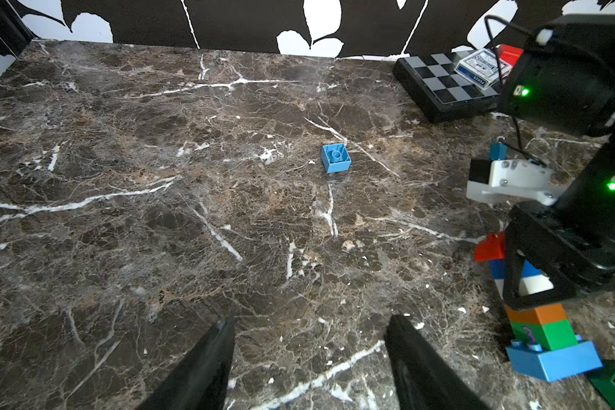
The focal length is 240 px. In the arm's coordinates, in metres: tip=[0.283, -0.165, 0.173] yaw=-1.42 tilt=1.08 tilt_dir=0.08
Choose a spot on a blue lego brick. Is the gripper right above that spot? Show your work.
Blue lego brick: pixel (335, 158)
Where the gripper would land: (284, 349)
Error right in the image ≈ 0.058 m
Error up in the image ≈ 0.207 m
Image right, in the arm's axes = (cos(yaw), sin(yaw)) = (cos(-1.42), sin(-1.42)) = (0.150, -0.989)
Image up, in the arm's axes = (-sin(yaw), cos(yaw)) = (0.989, 0.150)
Move = error right × image right + error up × image up = 0.058 × (0.150, -0.989) + 0.207 × (0.989, 0.150) = (0.213, -0.026) m
Target = tip + move = (0.283, -0.165) + (0.213, -0.026) = (0.496, -0.191) m
Length of the move = √(0.213² + (-0.026)²) = 0.215 m
Lined up (within 0.02 m)? 0.215 ≥ 0.02, so no
